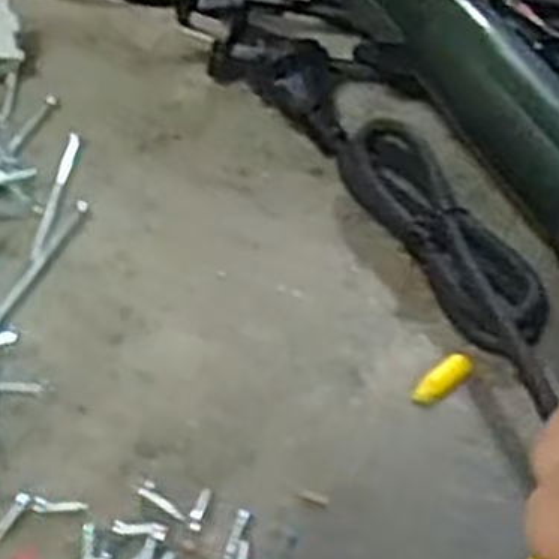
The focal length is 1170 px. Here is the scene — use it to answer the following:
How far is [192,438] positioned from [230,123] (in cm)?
16.4

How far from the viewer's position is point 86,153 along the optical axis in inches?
18.08

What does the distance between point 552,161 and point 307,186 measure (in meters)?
0.10

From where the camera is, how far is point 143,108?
48.4 cm

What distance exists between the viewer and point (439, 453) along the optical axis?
345 mm

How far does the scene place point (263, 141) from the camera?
0.46 metres

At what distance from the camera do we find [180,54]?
508 millimetres

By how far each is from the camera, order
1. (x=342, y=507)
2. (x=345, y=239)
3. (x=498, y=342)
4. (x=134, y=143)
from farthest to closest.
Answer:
1. (x=134, y=143)
2. (x=345, y=239)
3. (x=498, y=342)
4. (x=342, y=507)

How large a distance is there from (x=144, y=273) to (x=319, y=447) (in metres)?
0.10

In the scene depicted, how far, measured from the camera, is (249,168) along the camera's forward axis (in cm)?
45.1

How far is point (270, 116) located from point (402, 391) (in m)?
0.15

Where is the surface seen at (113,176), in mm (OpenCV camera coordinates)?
(-62, -39, 449)

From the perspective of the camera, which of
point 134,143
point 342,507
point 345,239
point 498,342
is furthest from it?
point 134,143

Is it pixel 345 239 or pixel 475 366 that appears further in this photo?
pixel 345 239

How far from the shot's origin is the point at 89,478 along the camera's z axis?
0.35 m

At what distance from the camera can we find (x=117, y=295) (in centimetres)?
40.2

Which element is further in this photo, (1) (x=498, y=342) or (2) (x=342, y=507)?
(1) (x=498, y=342)

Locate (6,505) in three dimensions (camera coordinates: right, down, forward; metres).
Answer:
(-0.074, 0.061, 0.342)

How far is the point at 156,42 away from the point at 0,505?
0.24m

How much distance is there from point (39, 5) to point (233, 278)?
221 millimetres

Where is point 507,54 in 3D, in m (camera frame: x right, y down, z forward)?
(0.084, -0.083, 0.424)

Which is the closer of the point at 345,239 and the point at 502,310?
the point at 502,310

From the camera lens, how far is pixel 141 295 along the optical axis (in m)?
0.40
